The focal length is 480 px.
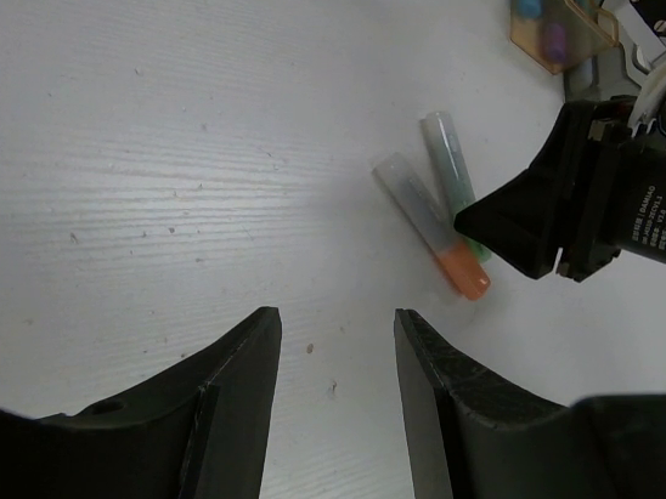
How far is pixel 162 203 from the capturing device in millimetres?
245

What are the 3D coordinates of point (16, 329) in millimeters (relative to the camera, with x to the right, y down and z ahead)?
(-132, 34, 202)

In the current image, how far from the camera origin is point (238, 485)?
9.7cm

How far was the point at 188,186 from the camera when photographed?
0.254 metres

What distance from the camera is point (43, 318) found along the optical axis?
20.7cm

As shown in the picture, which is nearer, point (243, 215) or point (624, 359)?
point (243, 215)

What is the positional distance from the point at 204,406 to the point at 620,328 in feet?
1.599

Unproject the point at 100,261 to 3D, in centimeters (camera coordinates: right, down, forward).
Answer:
(-10.8, 0.6, 22.4)

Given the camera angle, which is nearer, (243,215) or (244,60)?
(243,215)

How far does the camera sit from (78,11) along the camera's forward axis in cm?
24.3

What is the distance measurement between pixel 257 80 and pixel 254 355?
0.718 feet

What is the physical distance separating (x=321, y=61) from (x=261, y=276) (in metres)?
0.154

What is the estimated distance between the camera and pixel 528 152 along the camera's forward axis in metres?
0.428

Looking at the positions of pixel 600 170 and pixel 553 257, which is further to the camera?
pixel 553 257

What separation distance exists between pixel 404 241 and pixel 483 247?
66 millimetres

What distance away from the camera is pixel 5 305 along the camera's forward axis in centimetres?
20.2

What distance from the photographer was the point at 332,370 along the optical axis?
0.275 m

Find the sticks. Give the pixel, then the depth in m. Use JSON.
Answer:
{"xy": [430, 224], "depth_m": 0.336}
